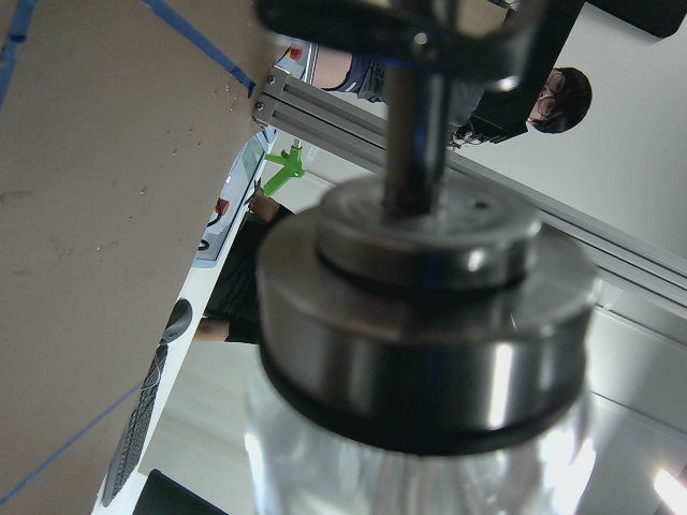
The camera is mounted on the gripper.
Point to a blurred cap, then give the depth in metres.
<428, 311>, 0.213 metres

